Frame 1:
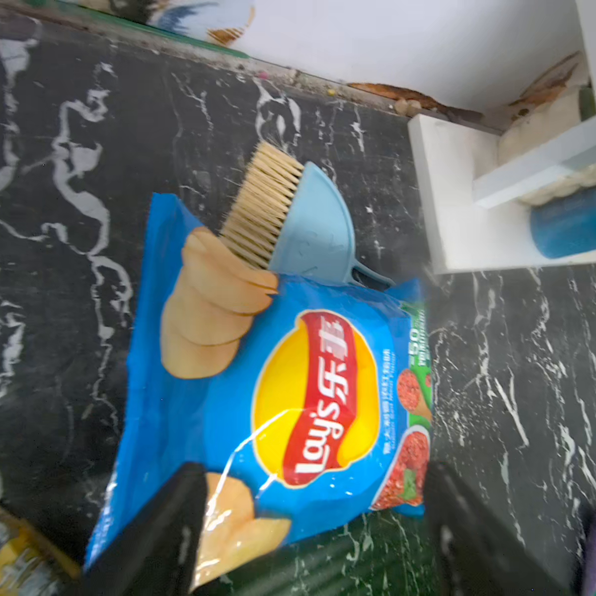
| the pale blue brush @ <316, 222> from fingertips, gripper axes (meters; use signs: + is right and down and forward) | -0.001, -0.016, +0.192 |
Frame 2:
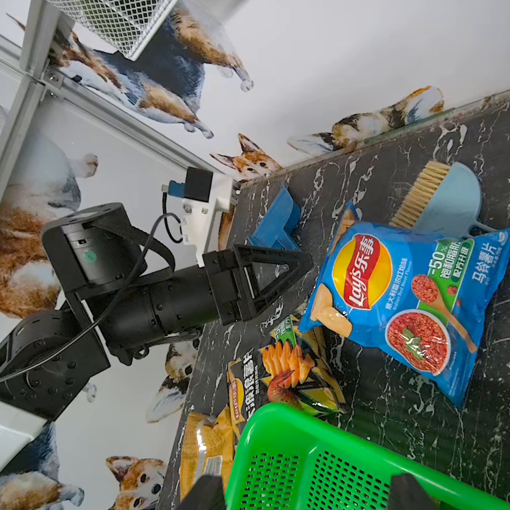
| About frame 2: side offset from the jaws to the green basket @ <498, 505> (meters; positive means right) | +0.127 |
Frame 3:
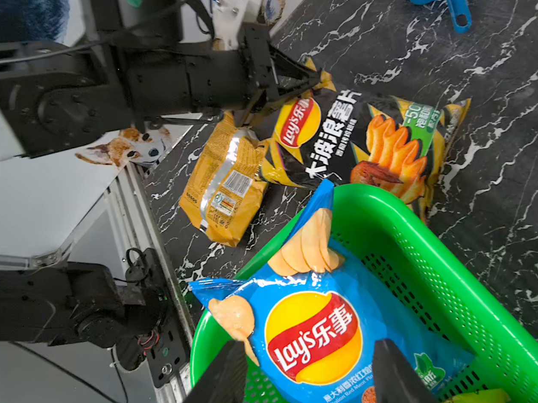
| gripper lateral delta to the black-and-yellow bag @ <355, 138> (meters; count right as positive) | +0.048 |
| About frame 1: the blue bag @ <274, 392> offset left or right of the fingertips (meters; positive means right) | -0.018 |
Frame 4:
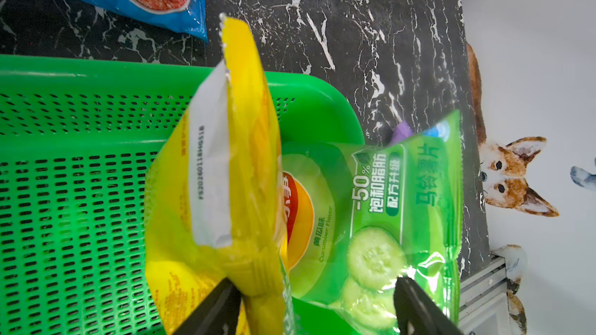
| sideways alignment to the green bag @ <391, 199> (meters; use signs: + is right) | +0.047 |
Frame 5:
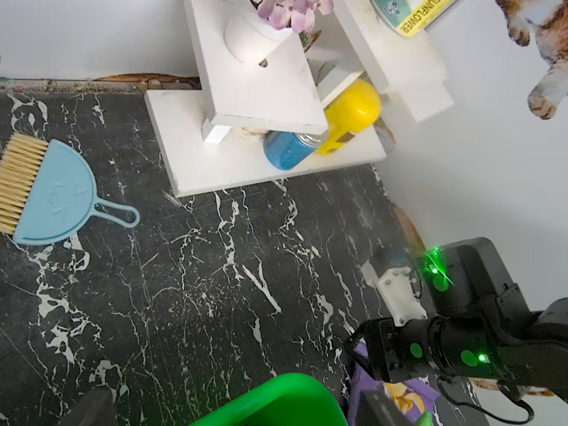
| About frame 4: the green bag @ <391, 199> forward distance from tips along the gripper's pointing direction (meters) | 0.064 |
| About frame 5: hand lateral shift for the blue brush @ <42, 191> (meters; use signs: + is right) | -0.215 |
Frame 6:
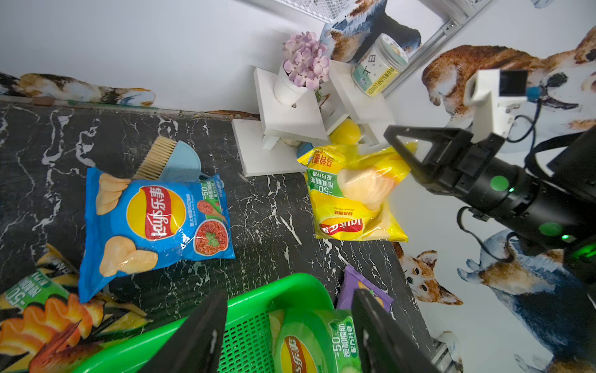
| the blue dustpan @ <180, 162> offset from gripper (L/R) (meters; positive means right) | -0.232 |
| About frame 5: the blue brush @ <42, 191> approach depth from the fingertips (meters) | 0.290 |
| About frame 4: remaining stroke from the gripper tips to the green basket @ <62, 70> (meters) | 0.084 |
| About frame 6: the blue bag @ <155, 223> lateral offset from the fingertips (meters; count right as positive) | -0.201 |
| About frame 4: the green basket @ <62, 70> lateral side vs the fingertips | left |
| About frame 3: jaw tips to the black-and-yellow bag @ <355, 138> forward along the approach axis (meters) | 0.252 |
